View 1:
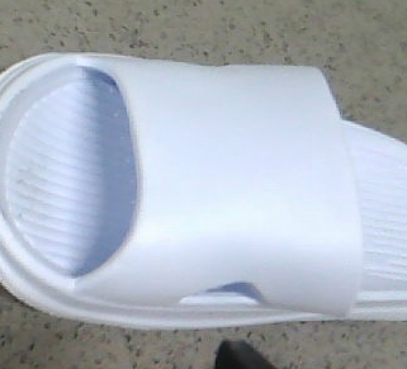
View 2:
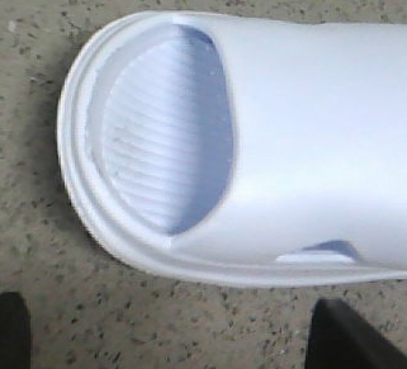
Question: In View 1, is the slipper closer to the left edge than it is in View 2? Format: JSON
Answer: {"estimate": "yes"}

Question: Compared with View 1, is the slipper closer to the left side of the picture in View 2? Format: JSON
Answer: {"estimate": "no"}

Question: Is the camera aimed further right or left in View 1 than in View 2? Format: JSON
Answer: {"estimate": "right"}

